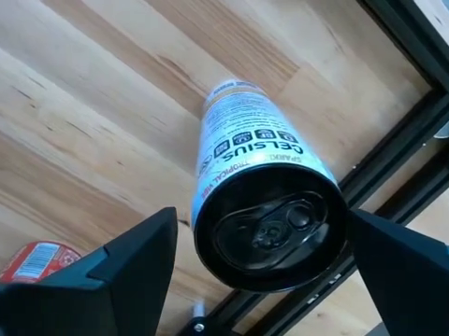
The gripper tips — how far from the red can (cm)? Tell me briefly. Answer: The gap is 23.0 cm.
